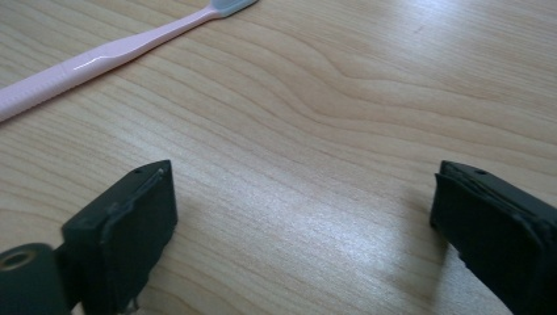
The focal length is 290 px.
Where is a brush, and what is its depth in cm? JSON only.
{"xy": [105, 55], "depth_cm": 13.0}
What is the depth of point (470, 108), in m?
0.12
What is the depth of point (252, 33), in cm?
14.3
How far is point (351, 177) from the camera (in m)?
0.11
